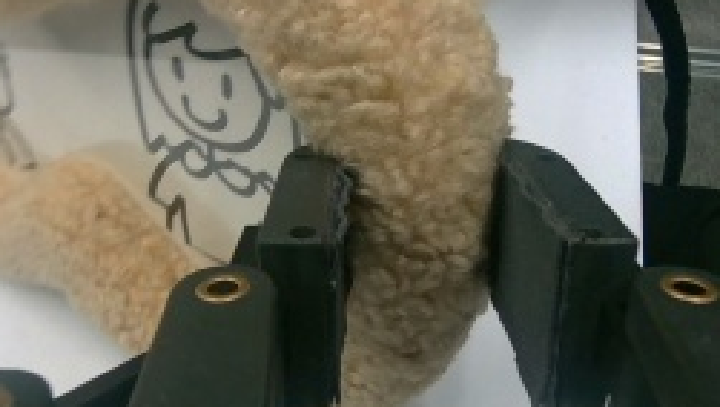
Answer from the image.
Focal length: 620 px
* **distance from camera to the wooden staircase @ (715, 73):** Wooden staircase not visible
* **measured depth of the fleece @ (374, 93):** 9.3 cm
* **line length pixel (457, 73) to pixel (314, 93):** 2.2 cm
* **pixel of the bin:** Not found
